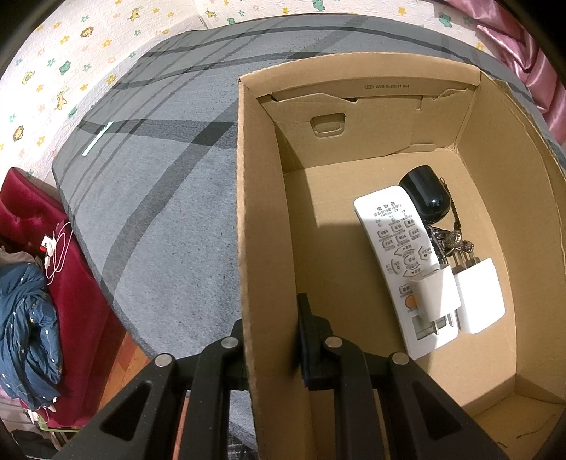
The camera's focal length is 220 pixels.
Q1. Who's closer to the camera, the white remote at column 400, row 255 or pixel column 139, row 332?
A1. It looks like the white remote at column 400, row 255 is nearer.

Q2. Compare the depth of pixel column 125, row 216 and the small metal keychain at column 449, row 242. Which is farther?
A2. That's pixel column 125, row 216.

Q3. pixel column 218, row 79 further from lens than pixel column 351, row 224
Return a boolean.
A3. True

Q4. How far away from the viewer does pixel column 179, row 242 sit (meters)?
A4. Somewhere near 0.220m.

